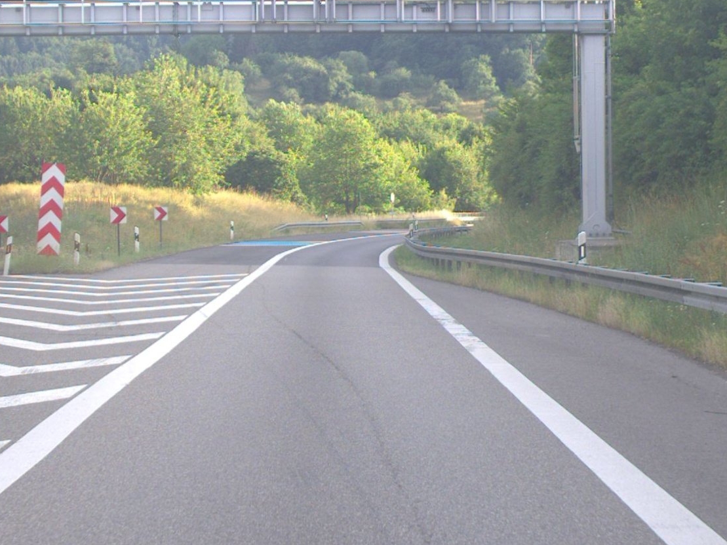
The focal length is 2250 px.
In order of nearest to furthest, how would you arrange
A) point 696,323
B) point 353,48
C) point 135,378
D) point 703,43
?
point 135,378 → point 696,323 → point 353,48 → point 703,43

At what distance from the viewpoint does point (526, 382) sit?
2116cm

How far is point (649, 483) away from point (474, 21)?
39.5 metres

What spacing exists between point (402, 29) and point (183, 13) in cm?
511

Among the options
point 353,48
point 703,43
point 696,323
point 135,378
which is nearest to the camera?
point 135,378

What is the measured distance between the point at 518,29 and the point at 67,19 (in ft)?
34.5

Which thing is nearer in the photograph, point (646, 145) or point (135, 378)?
point (135, 378)

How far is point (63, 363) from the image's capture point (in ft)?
77.6

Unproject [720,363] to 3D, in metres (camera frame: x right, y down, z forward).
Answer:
(3.87, 0.98, 24.37)

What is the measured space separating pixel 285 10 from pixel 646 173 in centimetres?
1411

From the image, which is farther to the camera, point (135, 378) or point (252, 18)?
point (252, 18)

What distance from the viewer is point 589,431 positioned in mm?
16624

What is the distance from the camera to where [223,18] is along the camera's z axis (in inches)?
2059

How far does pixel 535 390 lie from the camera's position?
67.3ft

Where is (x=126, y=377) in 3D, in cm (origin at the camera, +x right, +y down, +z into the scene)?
(-226, 99, 2136)

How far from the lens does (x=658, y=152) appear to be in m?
62.0

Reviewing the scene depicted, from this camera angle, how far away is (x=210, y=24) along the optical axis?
2055 inches

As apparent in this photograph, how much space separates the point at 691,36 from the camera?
198ft

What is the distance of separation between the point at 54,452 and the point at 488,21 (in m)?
38.4

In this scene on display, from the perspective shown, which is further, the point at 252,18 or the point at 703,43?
the point at 703,43

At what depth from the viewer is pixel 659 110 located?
206 feet

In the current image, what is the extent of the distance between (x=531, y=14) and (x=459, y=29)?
170 centimetres

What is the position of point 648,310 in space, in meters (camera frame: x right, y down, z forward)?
(4.00, 0.54, 31.61)
